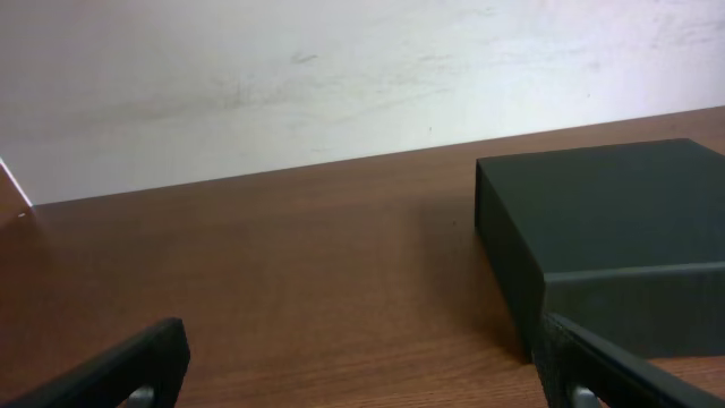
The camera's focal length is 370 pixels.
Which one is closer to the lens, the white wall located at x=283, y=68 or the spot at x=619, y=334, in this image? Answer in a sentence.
Of the white wall located at x=283, y=68 and the spot at x=619, y=334, the shallower in depth is the spot at x=619, y=334.
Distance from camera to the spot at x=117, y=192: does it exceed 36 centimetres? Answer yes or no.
Yes.
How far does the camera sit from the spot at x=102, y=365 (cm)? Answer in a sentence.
From the viewpoint of this photo, the spot at x=102, y=365 is 6.7 centimetres away.
